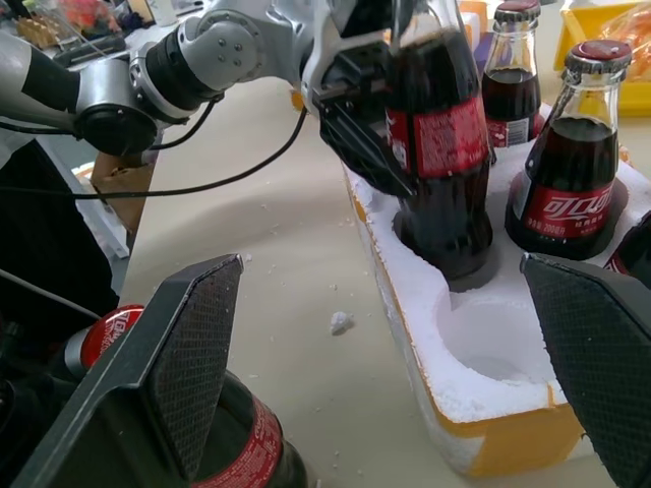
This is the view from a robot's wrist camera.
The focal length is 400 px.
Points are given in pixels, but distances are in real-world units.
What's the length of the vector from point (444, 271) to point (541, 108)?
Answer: approx. 7 inches
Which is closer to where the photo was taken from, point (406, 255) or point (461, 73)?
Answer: point (461, 73)
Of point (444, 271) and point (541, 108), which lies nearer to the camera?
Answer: point (444, 271)
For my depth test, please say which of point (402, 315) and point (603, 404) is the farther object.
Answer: point (402, 315)
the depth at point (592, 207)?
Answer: approx. 9 inches
